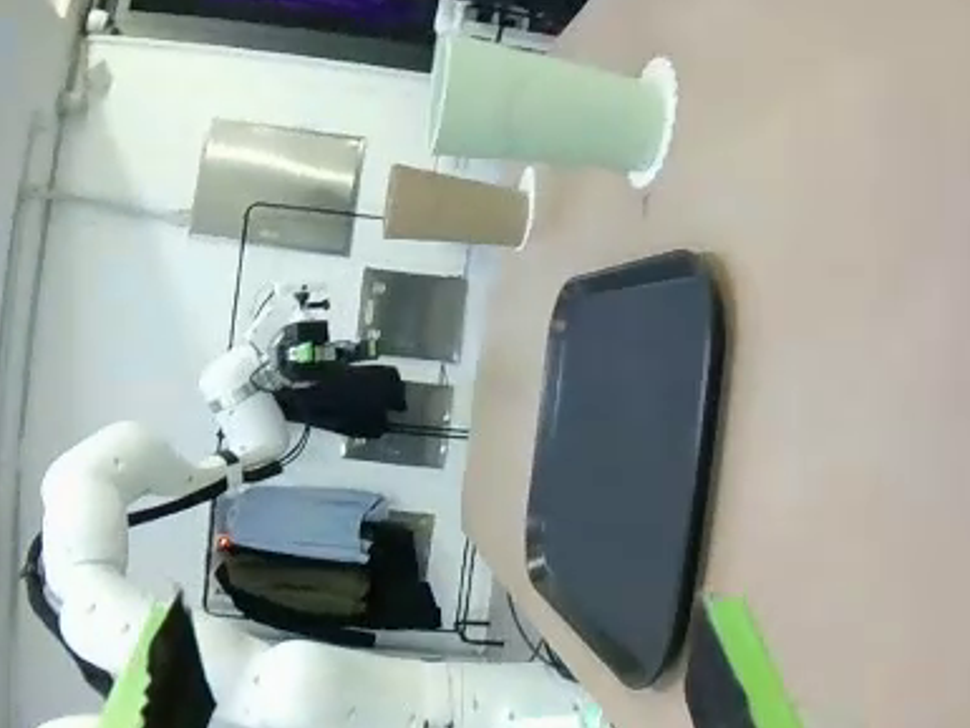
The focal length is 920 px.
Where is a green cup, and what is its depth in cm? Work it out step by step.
Position in the image: (507, 102)
Opposite edges: (544, 161), (556, 59)
Span in the image = √((556 − 544)² + (161 − 59)²) = 103 px
Real span ≈ 7.2 cm
Distance = focal length × real span / span in the image = 920 × 7.2 / 103 = 64.3 cm
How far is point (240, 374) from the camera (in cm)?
132.7
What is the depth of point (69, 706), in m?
4.360
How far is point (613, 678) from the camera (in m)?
0.580
